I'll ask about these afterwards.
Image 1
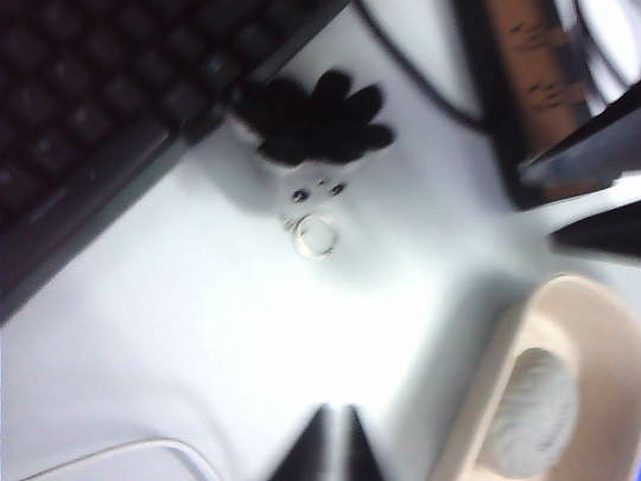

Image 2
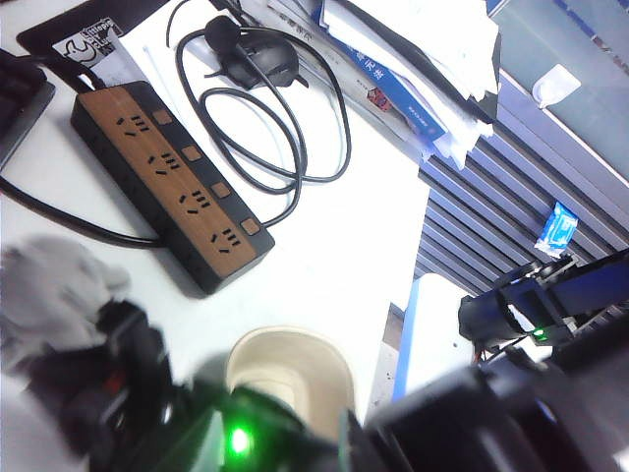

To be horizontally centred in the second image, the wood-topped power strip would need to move right.
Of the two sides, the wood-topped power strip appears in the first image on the right.
